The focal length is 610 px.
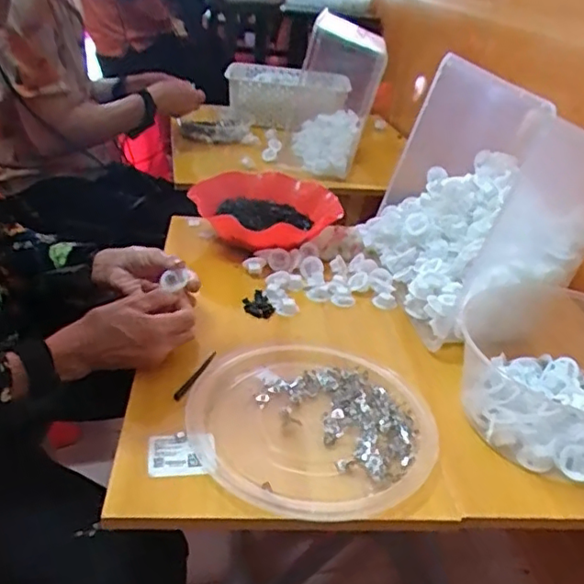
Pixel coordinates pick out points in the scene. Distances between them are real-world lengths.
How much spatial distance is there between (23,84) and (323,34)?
63.5 cm

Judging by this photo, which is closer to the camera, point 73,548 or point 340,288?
point 73,548

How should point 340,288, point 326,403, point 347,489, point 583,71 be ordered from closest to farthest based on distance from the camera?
point 347,489 → point 326,403 → point 340,288 → point 583,71

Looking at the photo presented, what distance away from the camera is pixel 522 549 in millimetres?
1019

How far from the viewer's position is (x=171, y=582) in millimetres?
577

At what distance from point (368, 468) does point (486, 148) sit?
1.848ft

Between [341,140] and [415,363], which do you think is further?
[341,140]

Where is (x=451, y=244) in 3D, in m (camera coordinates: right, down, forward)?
(0.216, -0.064, 0.825)

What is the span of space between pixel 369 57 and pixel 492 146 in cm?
71.3

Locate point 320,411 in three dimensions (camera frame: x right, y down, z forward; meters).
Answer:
(0.029, 0.119, 0.602)

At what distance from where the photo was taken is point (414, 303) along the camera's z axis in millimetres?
776

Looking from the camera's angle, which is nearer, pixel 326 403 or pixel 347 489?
pixel 347 489

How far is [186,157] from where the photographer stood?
1.371 meters

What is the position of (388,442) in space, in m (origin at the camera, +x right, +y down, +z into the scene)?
(0.092, 0.143, 0.577)

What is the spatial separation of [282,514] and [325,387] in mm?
167

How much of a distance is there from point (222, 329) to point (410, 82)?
4.117 feet

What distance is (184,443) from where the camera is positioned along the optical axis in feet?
1.818

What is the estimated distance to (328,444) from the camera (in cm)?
57.3

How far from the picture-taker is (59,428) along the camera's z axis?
1109 millimetres

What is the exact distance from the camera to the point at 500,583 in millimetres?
1009

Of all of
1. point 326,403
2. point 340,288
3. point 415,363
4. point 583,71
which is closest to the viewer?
point 326,403

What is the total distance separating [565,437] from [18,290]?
25.96 inches

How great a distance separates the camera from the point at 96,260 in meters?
0.743
